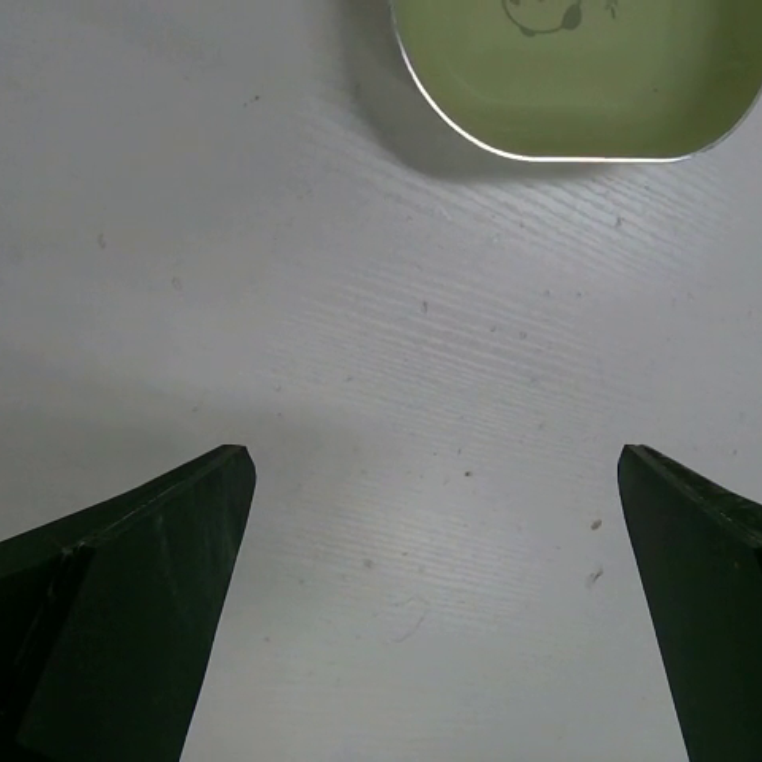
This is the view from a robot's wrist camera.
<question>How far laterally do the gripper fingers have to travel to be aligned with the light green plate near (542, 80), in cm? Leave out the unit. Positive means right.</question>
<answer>3.8</answer>
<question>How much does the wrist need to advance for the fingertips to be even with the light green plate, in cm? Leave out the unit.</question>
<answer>15.4</answer>
